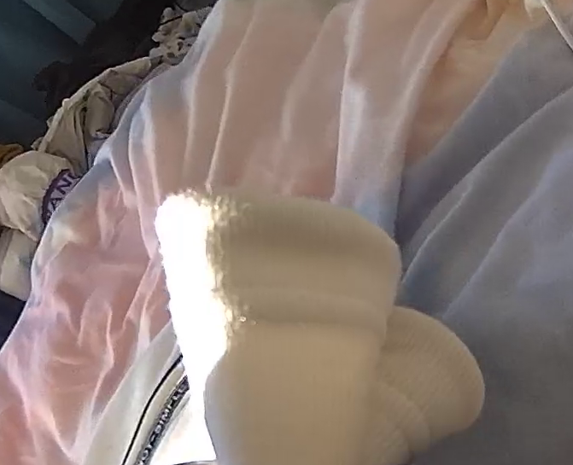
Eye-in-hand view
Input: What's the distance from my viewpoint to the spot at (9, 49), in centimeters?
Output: 144.6 cm.
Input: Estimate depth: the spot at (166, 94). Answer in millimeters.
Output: 490 mm.
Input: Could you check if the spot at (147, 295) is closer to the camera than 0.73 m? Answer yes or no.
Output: Yes.
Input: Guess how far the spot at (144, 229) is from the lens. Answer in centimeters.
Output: 42.6 cm.
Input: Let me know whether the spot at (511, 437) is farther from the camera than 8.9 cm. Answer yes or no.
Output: Yes.
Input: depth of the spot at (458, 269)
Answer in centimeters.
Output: 24.5 cm.
